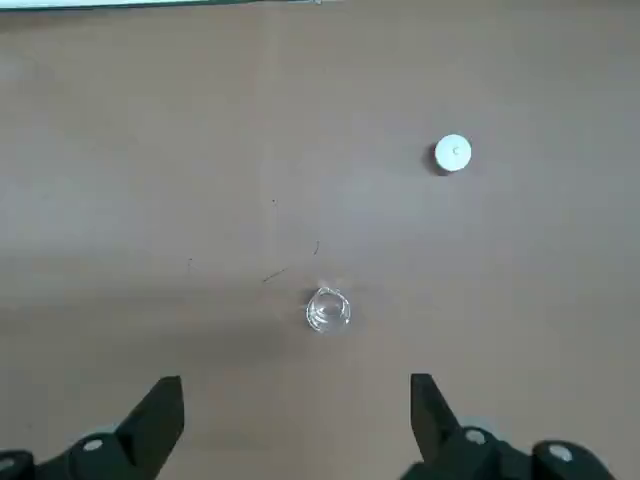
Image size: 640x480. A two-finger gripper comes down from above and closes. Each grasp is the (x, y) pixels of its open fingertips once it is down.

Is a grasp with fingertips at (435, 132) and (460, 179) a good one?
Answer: Yes

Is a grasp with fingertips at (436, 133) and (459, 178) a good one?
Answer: Yes

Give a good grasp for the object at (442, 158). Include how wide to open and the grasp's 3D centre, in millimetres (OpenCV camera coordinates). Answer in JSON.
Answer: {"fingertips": [[435, 136], [460, 175]], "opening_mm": 71, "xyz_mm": [191, -129, 582]}

